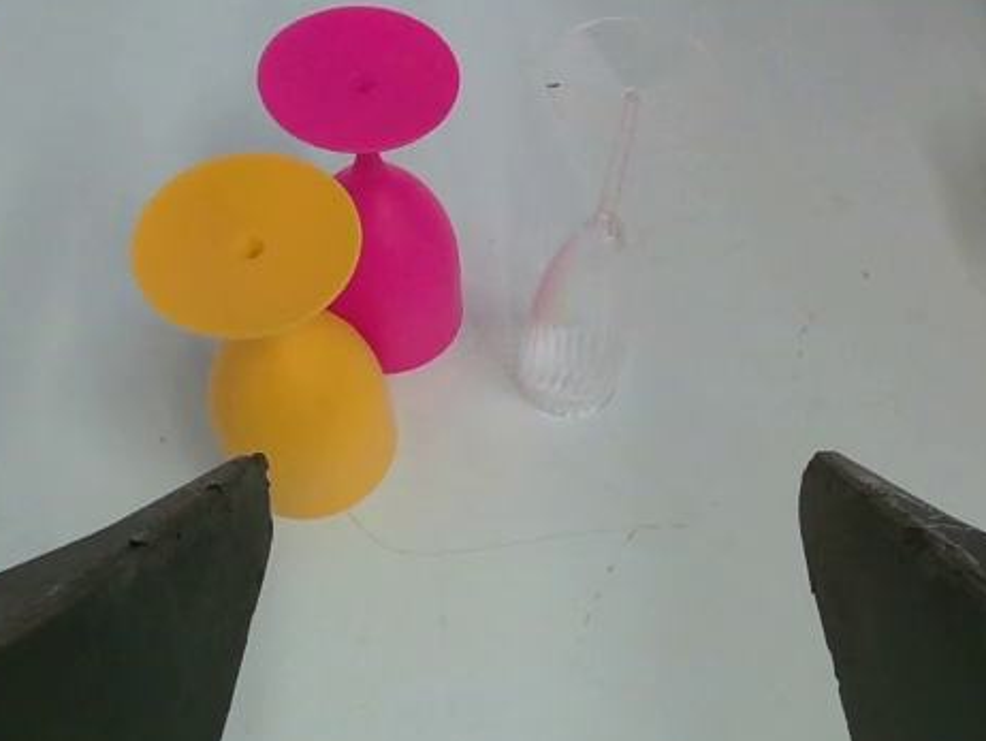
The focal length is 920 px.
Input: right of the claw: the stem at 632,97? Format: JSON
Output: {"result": true}
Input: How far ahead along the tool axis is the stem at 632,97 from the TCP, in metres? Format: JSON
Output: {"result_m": 0.18}
